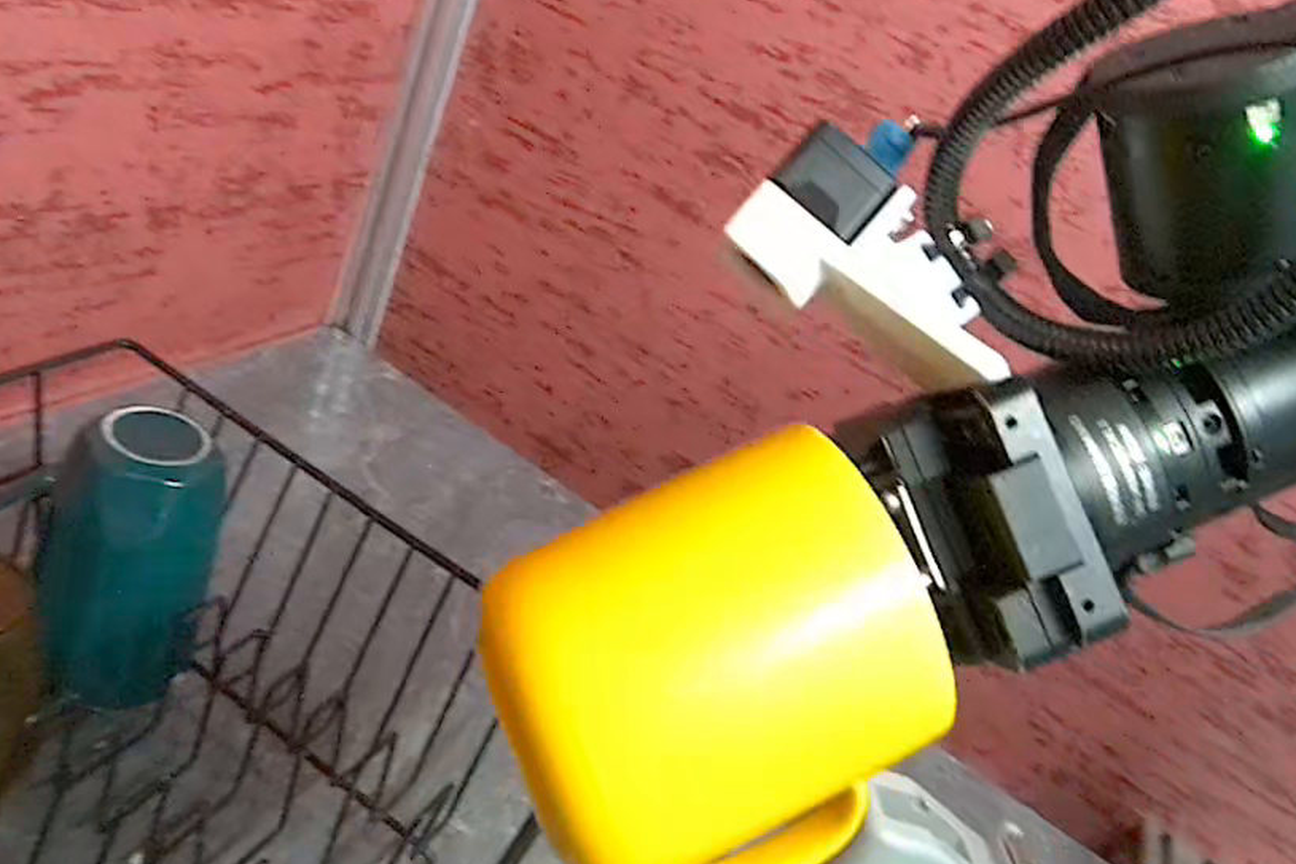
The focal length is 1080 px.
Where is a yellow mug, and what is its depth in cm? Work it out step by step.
Pixel: (712, 643)
Opposite edges: (526, 782), (924, 583)
Apparent span = √((924 - 526)² + (782 - 583)²) = 445 px
True span ≈ 9.9 cm
Depth = focal length × true span / apparent span = 1080 × 9.9 / 445 = 24.0 cm
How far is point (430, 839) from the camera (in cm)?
52.7
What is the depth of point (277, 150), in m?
0.823
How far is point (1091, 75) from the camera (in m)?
0.305
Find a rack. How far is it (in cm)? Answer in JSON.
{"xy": [257, 848], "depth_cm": 48.3}
